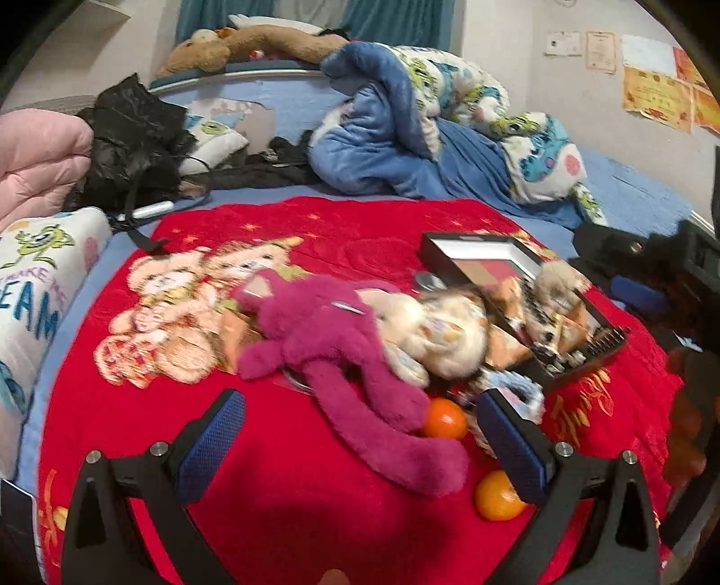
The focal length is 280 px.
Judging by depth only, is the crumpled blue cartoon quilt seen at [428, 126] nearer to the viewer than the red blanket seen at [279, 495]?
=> no
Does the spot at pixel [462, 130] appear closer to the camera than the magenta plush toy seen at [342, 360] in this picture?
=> no
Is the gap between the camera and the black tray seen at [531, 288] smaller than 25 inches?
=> yes
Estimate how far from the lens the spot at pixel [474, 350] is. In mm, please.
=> 195 millimetres
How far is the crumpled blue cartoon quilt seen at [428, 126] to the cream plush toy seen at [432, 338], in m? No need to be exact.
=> 0.80 metres
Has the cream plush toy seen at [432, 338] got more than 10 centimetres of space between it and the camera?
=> yes
